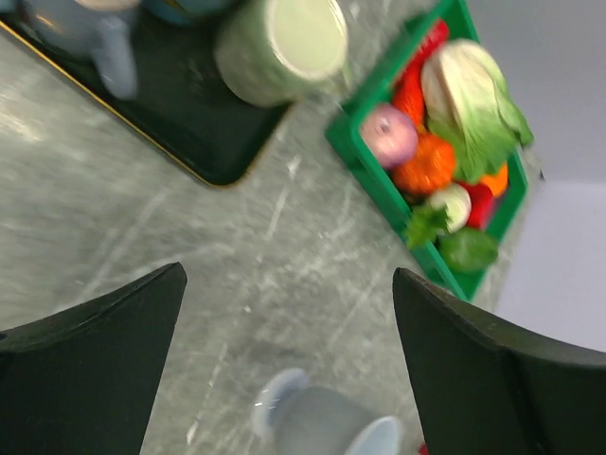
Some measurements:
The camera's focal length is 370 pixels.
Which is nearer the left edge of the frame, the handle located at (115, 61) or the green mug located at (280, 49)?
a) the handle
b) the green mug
a)
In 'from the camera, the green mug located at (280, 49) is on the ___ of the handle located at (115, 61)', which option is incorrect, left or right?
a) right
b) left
b)
